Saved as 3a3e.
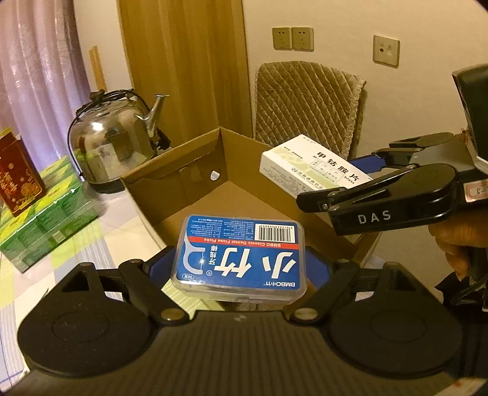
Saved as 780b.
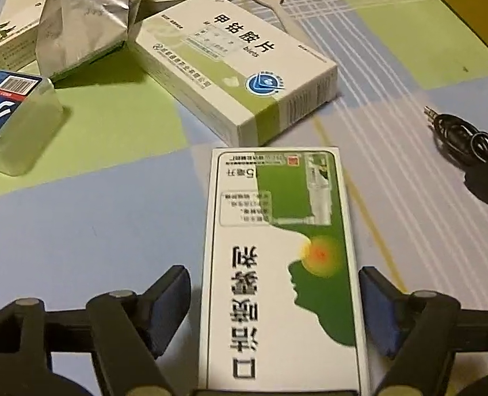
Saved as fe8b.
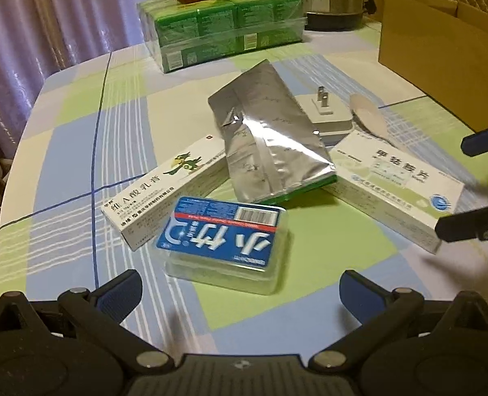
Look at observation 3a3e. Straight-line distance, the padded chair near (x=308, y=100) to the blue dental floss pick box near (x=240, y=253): 70.8 centimetres.
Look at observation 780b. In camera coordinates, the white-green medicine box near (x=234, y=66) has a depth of 22.7 centimetres.
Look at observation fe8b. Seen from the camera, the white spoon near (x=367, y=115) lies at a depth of 31.7 centimetres.
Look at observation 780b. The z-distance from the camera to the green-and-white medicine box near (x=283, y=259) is 15.1 centimetres.
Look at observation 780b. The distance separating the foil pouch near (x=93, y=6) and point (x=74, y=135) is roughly 8.7 centimetres.
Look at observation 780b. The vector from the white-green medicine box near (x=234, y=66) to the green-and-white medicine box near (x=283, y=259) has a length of 12.1 centimetres.
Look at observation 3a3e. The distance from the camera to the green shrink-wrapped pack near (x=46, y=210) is 34.1 centimetres.
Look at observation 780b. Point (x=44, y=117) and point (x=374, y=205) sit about 19.0 centimetres from each other.
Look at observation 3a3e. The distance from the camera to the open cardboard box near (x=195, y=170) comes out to 42.7 centimetres.
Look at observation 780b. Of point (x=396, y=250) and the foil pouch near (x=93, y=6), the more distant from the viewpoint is the foil pouch near (x=93, y=6).
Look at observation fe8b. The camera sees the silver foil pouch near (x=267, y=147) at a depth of 24.6 centimetres.
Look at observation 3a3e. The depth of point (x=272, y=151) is 22.4 centimetres.
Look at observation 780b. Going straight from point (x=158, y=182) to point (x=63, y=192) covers 5.4 centimetres.
